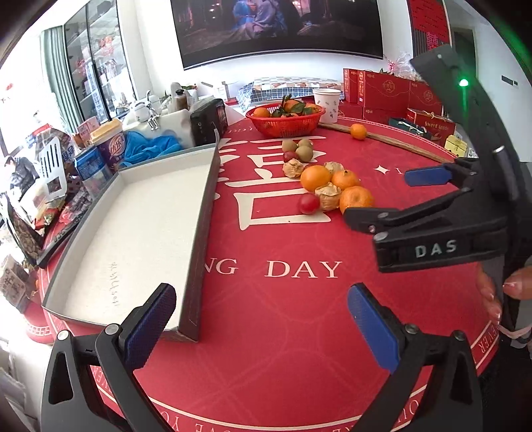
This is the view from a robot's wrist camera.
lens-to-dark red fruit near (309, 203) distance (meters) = 0.201
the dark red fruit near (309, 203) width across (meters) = 0.022
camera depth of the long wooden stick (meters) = 0.329
